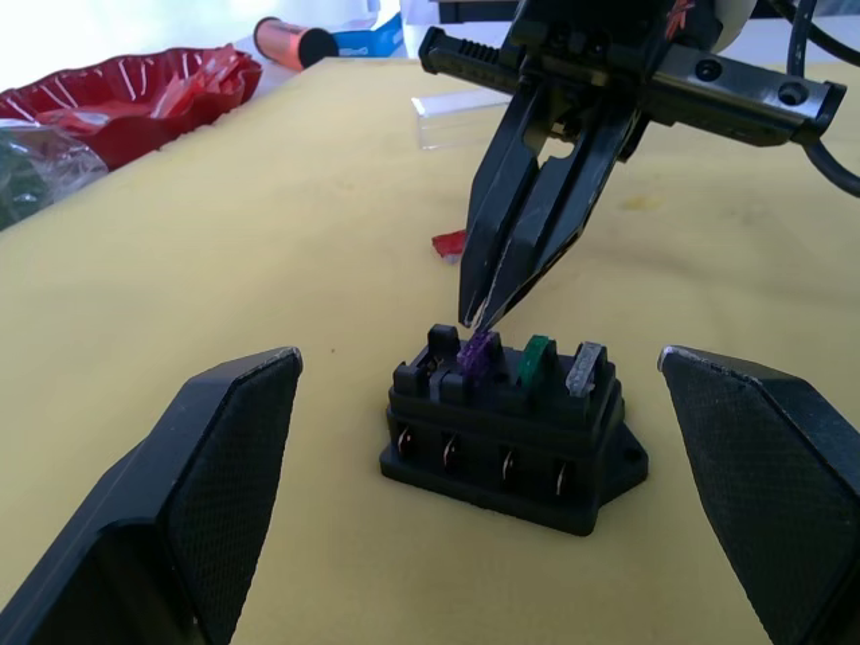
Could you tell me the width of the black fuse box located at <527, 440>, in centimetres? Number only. 4.9
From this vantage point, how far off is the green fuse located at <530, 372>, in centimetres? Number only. 14.1
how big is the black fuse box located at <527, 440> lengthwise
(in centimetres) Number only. 7.4
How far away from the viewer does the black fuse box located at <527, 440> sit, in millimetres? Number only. 139
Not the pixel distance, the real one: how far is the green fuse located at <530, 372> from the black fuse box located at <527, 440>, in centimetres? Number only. 1.8
